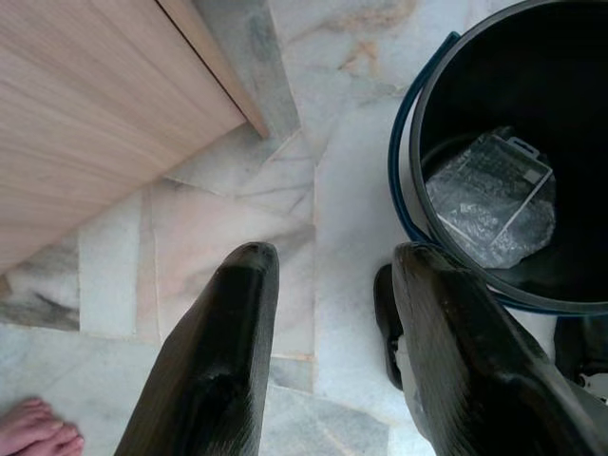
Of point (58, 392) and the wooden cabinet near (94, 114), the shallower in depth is the wooden cabinet near (94, 114).
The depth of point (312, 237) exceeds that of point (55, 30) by 376 millimetres.
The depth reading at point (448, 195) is 570 millimetres.
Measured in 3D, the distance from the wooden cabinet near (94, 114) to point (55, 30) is 108 millimetres.
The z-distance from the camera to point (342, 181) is 635 millimetres.
